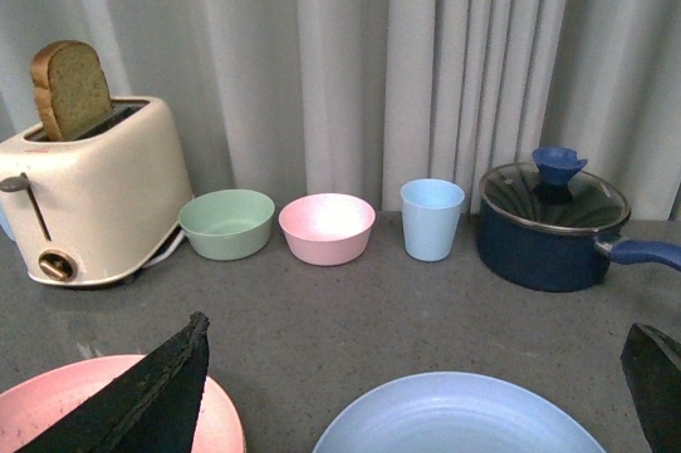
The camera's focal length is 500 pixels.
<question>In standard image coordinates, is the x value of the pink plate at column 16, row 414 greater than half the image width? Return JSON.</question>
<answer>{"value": "no"}</answer>
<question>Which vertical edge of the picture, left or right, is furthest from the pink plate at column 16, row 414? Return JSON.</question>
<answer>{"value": "right"}</answer>
